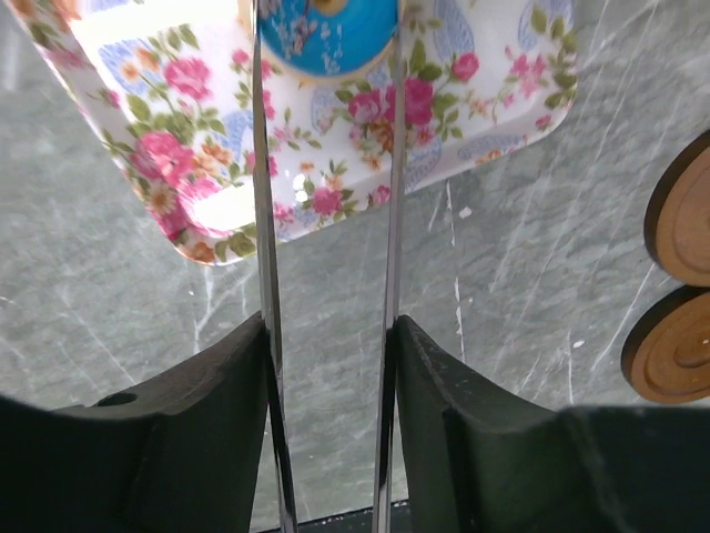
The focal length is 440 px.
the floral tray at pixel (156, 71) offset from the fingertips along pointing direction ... 10.8 cm
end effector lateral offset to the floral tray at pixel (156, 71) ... left by 8.4 cm
